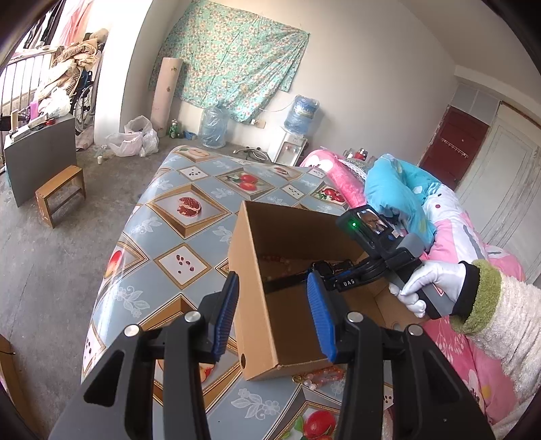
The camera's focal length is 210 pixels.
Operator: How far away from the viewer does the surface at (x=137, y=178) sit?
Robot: Estimated at 110.7 cm.
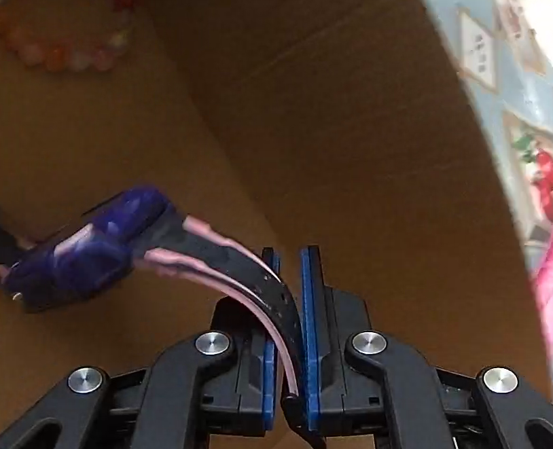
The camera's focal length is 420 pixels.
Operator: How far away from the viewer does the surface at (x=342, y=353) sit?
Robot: Estimated at 9.3 cm.
